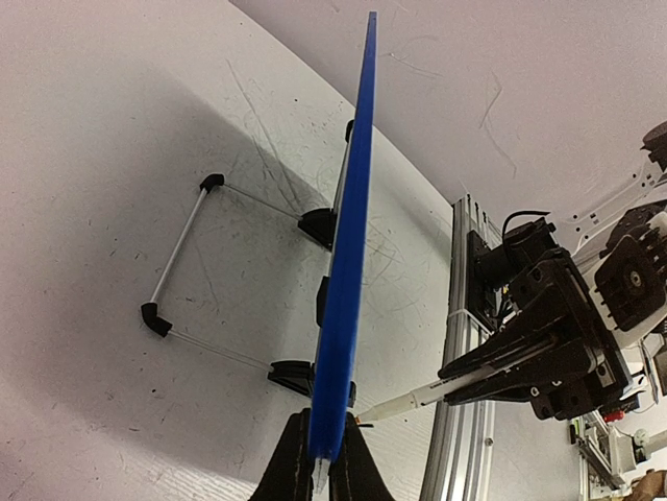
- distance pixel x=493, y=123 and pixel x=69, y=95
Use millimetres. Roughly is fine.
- Around 642 mm
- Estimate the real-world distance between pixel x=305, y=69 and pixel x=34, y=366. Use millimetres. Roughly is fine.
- Around 575 mm
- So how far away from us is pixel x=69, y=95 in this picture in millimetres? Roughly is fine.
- Around 254 mm
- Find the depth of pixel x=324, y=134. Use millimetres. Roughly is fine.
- Around 489 mm
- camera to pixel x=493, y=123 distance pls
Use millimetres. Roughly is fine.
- Around 575 mm
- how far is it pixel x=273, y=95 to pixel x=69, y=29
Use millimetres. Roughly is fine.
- Around 287 mm
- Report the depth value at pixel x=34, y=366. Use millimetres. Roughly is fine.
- Around 156 mm
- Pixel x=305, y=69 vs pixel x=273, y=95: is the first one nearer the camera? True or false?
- False
